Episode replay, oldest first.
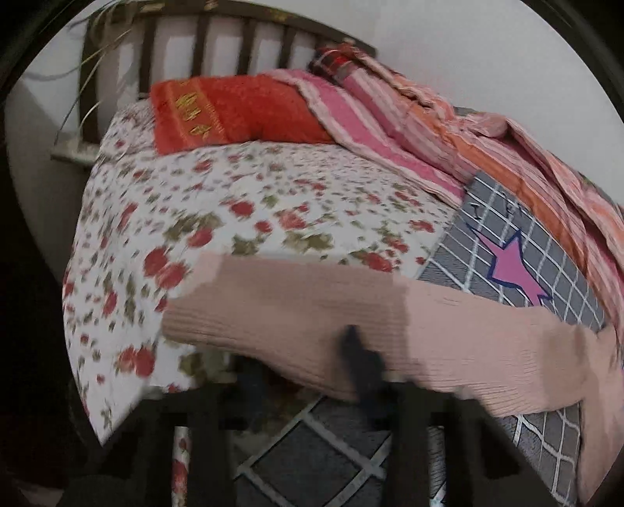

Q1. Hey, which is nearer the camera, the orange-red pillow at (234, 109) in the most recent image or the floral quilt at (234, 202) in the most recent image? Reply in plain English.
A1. That's the floral quilt.

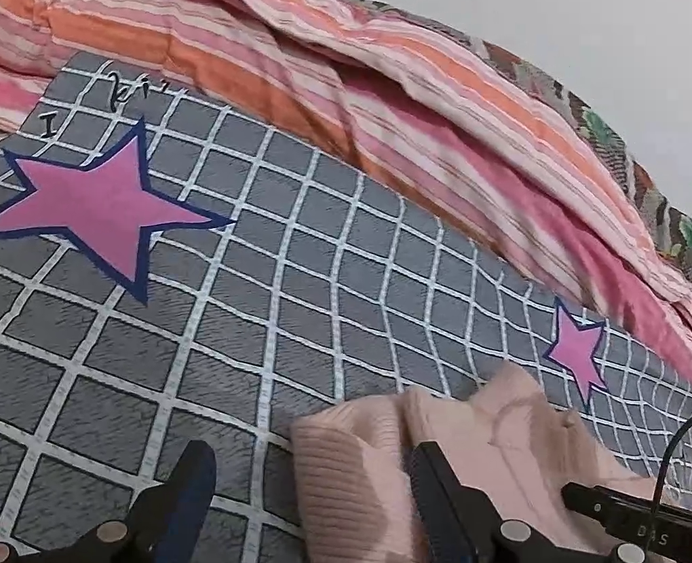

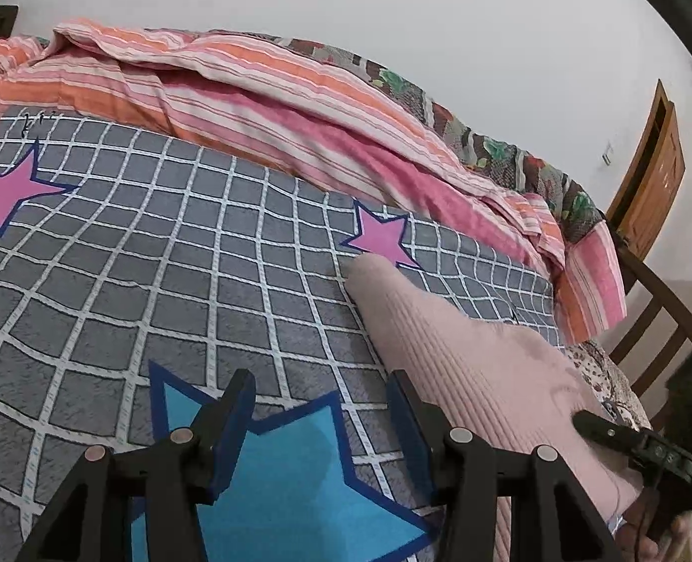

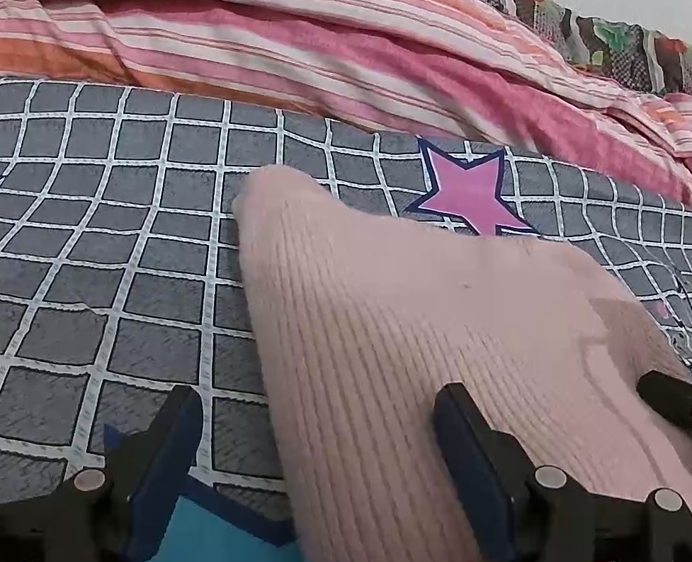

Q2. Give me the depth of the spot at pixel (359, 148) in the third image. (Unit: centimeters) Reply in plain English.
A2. 38.8 centimeters or so.

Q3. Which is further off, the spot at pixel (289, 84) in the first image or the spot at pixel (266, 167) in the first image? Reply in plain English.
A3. I'd go with the spot at pixel (289, 84) in the first image.

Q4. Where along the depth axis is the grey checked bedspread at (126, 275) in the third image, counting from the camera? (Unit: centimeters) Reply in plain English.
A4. Approximately 17.2 centimeters.

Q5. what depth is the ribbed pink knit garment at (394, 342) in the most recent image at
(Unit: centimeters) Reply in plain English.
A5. 14.9 centimeters, roughly.

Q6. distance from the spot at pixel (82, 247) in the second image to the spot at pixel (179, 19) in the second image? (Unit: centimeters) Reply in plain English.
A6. 26.9 centimeters or so.

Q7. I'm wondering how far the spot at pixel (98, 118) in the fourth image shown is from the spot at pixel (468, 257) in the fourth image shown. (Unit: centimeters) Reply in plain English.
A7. The distance is about 28.1 centimeters.

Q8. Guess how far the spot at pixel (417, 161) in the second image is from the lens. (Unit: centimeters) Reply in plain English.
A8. Close to 37.8 centimeters.

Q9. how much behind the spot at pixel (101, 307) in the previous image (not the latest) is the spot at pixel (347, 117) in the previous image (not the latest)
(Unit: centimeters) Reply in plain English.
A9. The gap is 22.7 centimeters.

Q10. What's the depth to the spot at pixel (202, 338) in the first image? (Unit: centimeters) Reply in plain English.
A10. Its depth is about 9.3 centimeters.

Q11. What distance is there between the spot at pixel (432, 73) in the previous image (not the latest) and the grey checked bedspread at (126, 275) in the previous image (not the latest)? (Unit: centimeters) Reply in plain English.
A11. Approximately 66.9 centimeters.

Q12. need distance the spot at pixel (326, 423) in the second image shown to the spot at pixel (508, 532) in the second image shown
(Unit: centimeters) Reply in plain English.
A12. Straight line: 10.4 centimeters.

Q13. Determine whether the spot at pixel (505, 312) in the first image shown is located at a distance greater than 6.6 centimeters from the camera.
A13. yes

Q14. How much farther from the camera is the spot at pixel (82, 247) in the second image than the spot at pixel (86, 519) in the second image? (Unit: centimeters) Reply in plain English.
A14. 9.9 centimeters farther.

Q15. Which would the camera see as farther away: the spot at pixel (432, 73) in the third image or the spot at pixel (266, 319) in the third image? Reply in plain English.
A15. The more distant is the spot at pixel (432, 73) in the third image.

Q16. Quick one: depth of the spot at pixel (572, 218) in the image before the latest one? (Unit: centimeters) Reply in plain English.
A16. About 58.5 centimeters from the camera.

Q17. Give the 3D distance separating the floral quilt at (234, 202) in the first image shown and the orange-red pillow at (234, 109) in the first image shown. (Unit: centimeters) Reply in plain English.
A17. Just about 24.5 centimeters.

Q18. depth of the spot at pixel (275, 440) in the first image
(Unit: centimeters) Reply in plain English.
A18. It's roughly 8.4 centimeters from the lens.

